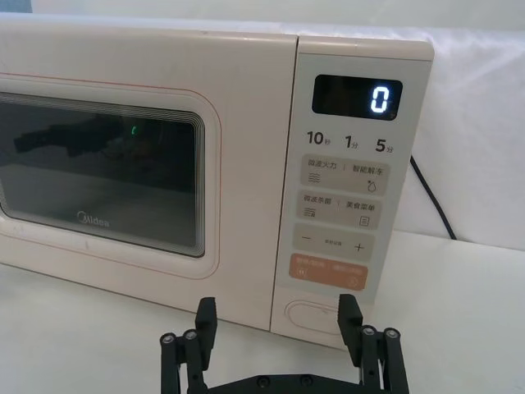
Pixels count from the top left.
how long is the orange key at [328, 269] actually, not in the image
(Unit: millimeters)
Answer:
58 millimeters
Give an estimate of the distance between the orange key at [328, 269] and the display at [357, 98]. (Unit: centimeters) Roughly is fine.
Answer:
13 centimeters
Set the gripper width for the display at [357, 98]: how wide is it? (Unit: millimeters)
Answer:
23 millimeters
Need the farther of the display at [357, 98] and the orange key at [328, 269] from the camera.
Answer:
the orange key
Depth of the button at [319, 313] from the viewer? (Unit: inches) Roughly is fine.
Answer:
10 inches
